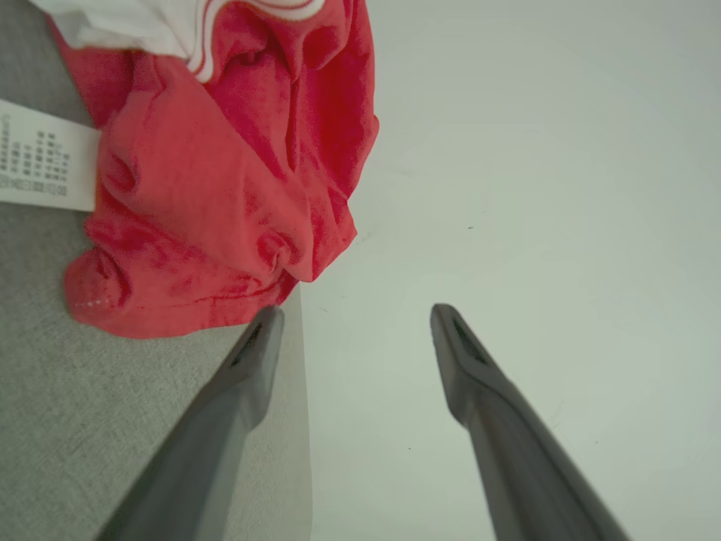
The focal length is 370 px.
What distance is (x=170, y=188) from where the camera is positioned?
0.389 ft

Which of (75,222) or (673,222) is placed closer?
(75,222)

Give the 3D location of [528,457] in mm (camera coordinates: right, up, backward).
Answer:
(28, -32, -64)

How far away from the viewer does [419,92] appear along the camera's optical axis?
493mm

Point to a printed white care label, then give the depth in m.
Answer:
(36, 155), 0.091 m

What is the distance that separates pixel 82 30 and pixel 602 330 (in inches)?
30.37

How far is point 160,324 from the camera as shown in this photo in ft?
0.473

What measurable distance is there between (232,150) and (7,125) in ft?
0.215

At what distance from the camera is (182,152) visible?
0.118 m

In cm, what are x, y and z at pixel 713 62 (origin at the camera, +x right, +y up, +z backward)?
(43.5, 25.6, -44.3)

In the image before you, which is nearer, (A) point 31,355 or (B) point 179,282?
(A) point 31,355

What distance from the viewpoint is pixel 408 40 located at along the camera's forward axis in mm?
464

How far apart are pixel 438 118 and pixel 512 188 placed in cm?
15.2

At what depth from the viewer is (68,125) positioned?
9.9cm

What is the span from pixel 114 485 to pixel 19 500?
4.1 cm

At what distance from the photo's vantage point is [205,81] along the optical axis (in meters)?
0.139

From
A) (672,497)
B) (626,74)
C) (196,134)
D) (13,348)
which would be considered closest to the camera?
(13,348)

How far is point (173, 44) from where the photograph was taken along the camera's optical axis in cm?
11.4
